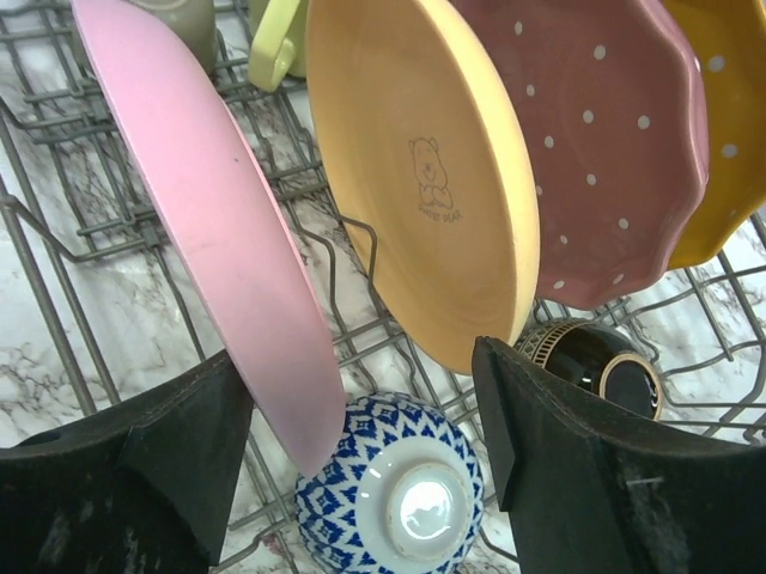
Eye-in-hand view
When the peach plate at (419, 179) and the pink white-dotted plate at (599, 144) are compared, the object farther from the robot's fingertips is the pink white-dotted plate.
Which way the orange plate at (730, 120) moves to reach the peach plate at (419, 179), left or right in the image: left.
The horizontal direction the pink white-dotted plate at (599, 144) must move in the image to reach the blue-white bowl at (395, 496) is left.
